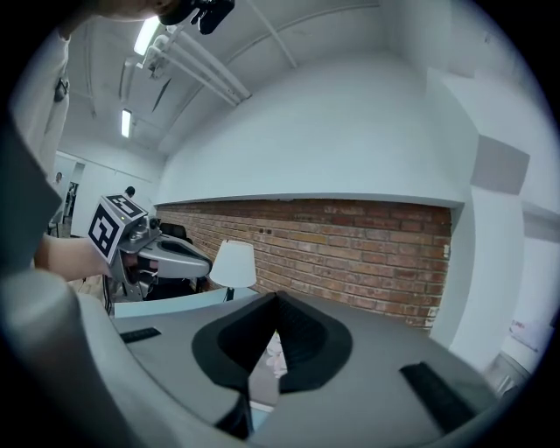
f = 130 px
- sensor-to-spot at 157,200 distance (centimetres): 264
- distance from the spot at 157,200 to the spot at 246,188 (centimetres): 336
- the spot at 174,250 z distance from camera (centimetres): 19
